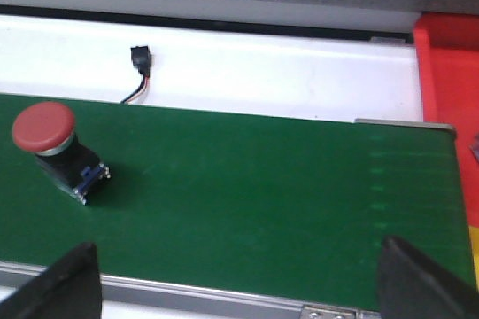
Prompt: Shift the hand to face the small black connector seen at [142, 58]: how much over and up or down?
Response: 4.3 inches left; 0.0 inches up

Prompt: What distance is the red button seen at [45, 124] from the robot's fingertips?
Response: 7.8 inches

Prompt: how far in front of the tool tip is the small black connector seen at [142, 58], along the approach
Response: 15.4 inches

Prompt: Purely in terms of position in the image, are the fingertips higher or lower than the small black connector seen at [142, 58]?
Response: lower

